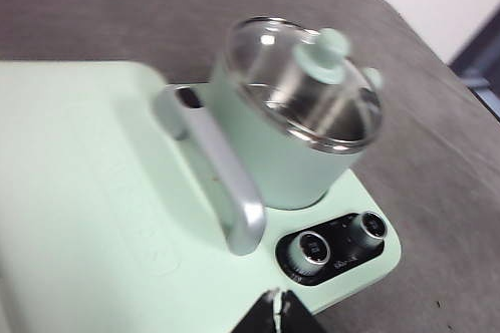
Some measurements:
The lid knob left of the gripper? Write 1 for yes and 0 for no.
0

How far must I push the gripper forward so the fingertips line up with the lid knob?
Along the gripper's pointing direction, the lid knob lies ahead of the fingertips by 0.282 m.

Work out whether, in its camera frame, the gripper shifts up or down to point straight at the lid knob.
In image space, the end effector points at the lid knob after moving up.

